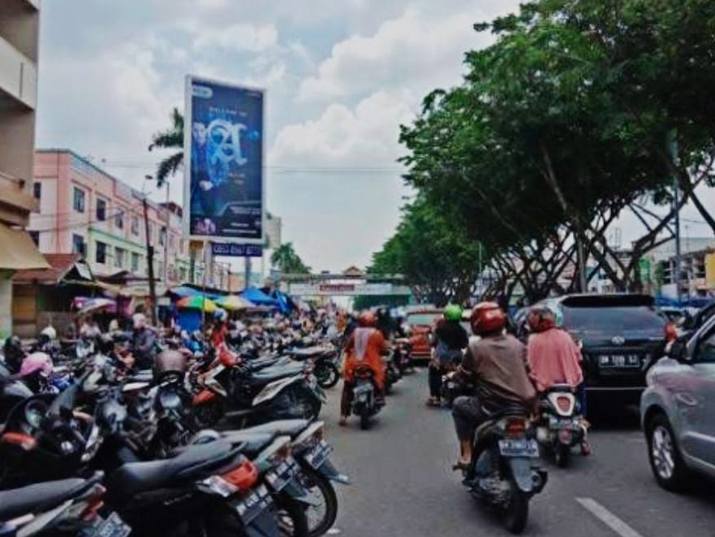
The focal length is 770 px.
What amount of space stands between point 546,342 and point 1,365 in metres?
5.18

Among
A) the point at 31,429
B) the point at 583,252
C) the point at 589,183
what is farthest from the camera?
the point at 583,252

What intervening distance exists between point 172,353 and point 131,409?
2.01m

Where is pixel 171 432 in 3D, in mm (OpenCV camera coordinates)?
(-1361, 1201, 5642)

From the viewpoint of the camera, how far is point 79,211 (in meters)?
39.5

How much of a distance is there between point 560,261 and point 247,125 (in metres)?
23.9

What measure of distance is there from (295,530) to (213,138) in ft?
46.6

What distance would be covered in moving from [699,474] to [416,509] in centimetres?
230

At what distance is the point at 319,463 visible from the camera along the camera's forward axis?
5.08 metres

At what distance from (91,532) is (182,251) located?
60870 millimetres

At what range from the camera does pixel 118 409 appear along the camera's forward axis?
4.59 meters

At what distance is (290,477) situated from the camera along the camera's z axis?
4.40 meters

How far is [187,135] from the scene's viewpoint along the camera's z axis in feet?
56.5

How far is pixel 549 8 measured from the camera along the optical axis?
14.5 metres

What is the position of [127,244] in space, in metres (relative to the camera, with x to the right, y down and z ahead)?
(-14.28, -1.51, 47.79)

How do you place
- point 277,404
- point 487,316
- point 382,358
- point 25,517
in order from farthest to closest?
point 382,358
point 277,404
point 487,316
point 25,517

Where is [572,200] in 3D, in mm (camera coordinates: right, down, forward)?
(6556, -2078, 23447)

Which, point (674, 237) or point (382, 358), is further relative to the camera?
point (674, 237)

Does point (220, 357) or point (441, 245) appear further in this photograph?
point (441, 245)

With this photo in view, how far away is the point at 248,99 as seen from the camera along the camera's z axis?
18374 millimetres

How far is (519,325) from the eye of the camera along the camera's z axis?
44.3ft

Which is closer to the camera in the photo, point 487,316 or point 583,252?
point 487,316

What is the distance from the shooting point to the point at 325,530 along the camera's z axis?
5.24 m
